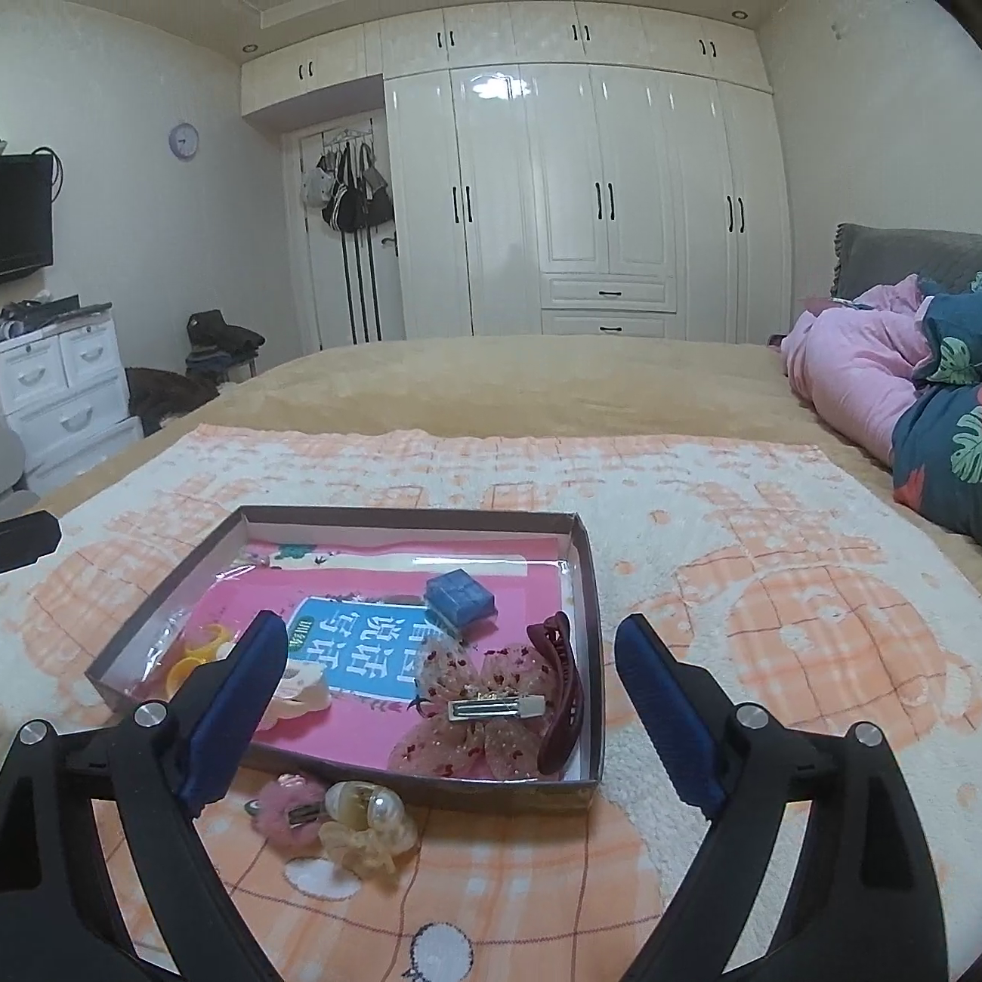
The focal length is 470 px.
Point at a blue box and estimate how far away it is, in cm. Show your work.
Position in the image: (460, 597)
Edges: (433, 611), (483, 586)
Size in pixels = sqrt((483 - 433)**2 + (611 - 586)**2) = 56 px
Actual size ~ 3.6 cm
Depth = focal length * actual size / size in pixels = 470 * 3.6 / 56 = 30.2 cm
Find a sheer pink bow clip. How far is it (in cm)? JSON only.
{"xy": [479, 718], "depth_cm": 20.5}
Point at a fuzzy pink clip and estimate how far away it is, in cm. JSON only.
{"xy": [286, 813], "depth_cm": 15.8}
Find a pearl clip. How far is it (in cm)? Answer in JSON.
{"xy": [369, 820], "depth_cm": 15.2}
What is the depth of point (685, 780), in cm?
6.5
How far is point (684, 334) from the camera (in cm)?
231.4
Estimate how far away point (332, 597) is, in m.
0.337
